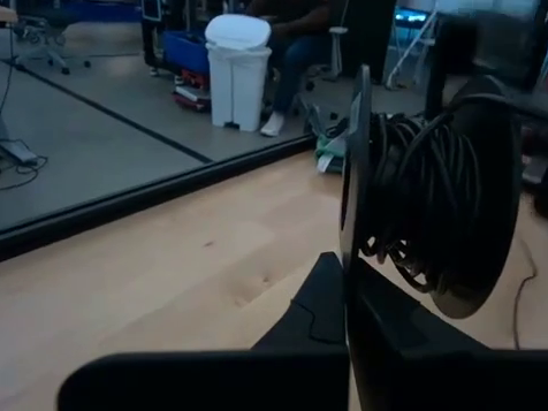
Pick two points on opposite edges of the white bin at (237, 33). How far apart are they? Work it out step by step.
True span ≈ 39.4 cm
Edge pixels: (211, 73), (265, 73)
Span in the image = 265 − 211 = 54 px
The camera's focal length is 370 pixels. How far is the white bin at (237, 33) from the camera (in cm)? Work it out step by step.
Depth = focal length × true span / span in the image = 370 × 39.4 / 54 = 270.0 cm
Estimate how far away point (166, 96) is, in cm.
335.0
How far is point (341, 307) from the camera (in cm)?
7.3
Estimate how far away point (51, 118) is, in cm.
258.2
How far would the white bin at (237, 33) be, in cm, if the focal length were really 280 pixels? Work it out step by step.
Depth = focal length × true span / span in the image = 280 × 39.4 / 54 = 204.3 cm
